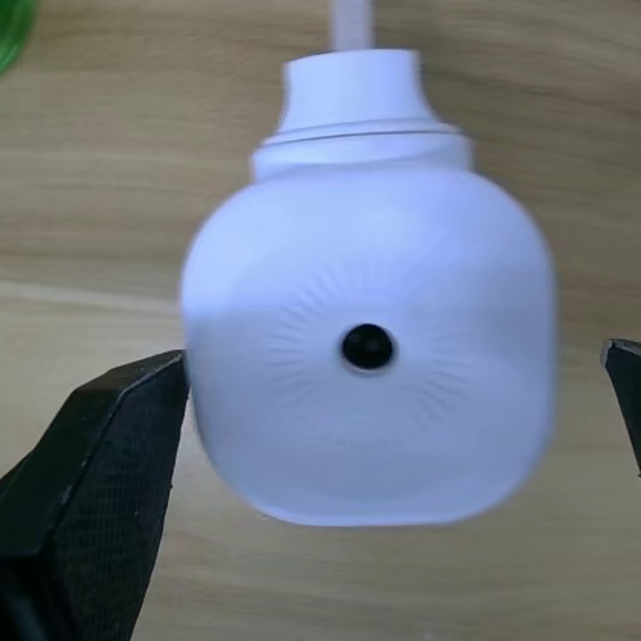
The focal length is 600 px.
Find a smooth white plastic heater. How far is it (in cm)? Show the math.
Location: (370, 289)
Edge pixels: (194, 241), (544, 241)
Size in pixels = 544 − 194 = 350 px
Actual size ≈ 5.3 cm
Distance = focal length × actual size ÷ size in pixels = 600 × 5.3 ÷ 350 = 9.1 cm
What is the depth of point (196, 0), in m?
0.118
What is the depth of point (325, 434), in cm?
8.9
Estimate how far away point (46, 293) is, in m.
0.130
